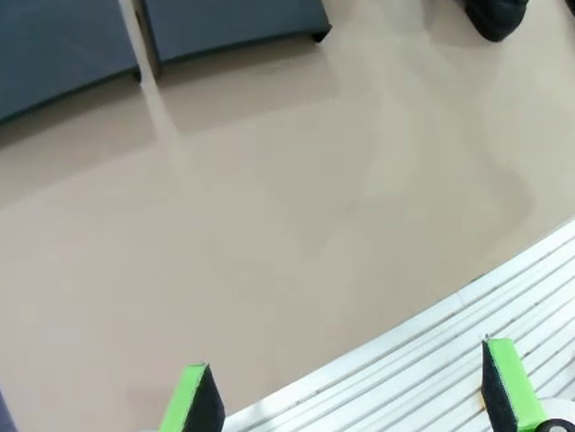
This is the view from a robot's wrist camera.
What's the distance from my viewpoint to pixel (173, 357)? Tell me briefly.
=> Pixel (173, 357) is at a depth of 48.0 cm.
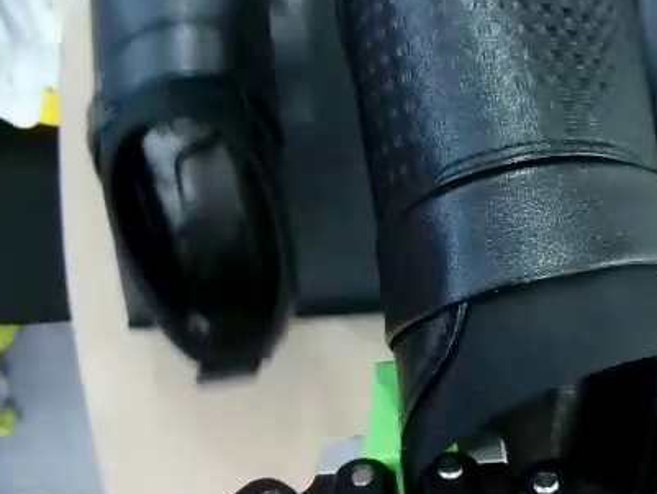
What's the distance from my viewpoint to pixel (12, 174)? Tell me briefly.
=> Pixel (12, 174) is at a depth of 87.0 cm.
